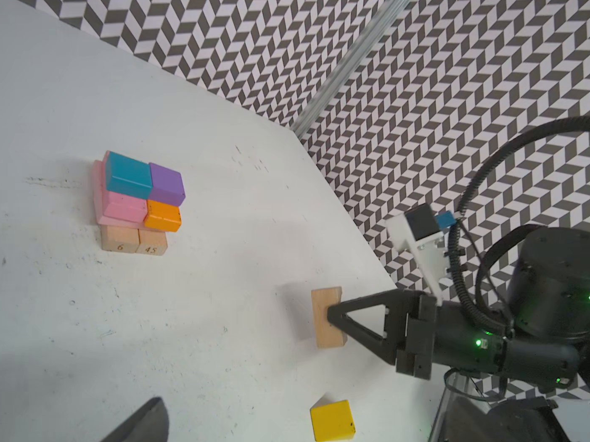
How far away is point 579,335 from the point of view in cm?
19.1

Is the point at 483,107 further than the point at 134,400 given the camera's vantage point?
Yes

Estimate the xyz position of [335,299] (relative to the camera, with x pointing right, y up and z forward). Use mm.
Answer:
(45, -81, 299)

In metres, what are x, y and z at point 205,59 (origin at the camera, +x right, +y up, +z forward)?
(-0.173, 0.292, 0.585)

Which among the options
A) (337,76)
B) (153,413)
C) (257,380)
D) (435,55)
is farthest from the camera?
(337,76)

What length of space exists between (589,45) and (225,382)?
81.1cm

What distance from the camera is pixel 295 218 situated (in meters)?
0.534

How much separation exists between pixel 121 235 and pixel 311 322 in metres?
0.243

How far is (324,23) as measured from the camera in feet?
2.258

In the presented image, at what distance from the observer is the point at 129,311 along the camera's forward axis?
0.741ft

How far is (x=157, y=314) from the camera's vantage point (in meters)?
0.239

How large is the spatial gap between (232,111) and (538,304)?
0.625 metres

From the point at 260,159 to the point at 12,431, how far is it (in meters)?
0.505

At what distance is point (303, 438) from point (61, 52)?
50.5 cm

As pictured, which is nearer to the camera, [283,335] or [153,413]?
[153,413]

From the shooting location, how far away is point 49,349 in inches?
6.99

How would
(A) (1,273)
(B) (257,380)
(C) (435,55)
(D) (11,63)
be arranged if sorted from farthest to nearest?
(C) (435,55) > (D) (11,63) > (B) (257,380) > (A) (1,273)

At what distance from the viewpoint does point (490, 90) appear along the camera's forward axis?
63.3 centimetres

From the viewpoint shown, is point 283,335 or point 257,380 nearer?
point 257,380

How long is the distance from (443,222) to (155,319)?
27.3 centimetres

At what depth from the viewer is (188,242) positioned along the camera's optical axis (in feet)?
1.039

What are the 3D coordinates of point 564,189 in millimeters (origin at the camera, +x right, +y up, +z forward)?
(541, 61, 563)

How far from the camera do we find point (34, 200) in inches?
9.24
